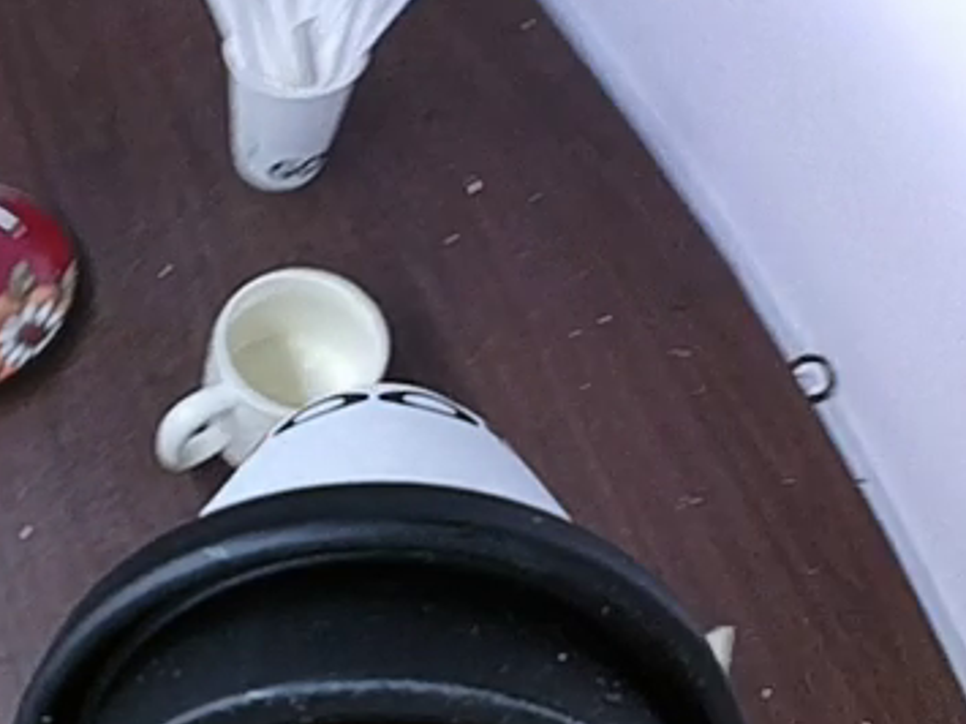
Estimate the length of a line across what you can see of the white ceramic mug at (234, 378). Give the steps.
Physical span ≈ 13.0 cm
Edges: (162, 422), (367, 299)
Apparent span = √((367 - 162)² + (422 - 299)²) = 239 px
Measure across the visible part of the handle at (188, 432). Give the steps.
Physical span ≈ 4.5 cm
Edges: (156, 449), (229, 412)
Apparent span = √((229 - 156)² + (449 - 412)²) = 82 px
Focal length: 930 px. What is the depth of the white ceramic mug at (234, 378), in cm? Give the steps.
Distance from the camera = focal length × physical span / apparent span = 930 × 13.0 / 239 = 50.6 cm
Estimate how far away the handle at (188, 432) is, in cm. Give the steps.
Distance from the camera = focal length × physical span / apparent span = 930 × 4.5 / 82 = 51.0 cm
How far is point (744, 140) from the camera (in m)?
0.680
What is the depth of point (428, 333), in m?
0.608
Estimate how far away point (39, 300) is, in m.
0.558
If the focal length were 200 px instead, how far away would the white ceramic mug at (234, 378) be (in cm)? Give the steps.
Distance from the camera = focal length × physical span / apparent span = 200 × 13.0 / 239 = 10.9 cm
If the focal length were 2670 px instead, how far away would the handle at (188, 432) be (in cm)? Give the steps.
Distance from the camera = focal length × physical span / apparent span = 2670 × 4.5 / 82 = 146.5 cm
